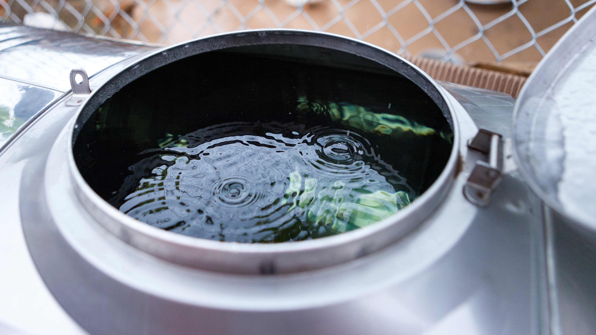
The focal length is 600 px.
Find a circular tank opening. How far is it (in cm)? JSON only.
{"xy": [264, 143], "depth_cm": 81.3}
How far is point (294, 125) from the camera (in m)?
0.831
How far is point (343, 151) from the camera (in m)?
0.799
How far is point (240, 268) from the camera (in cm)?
50.7
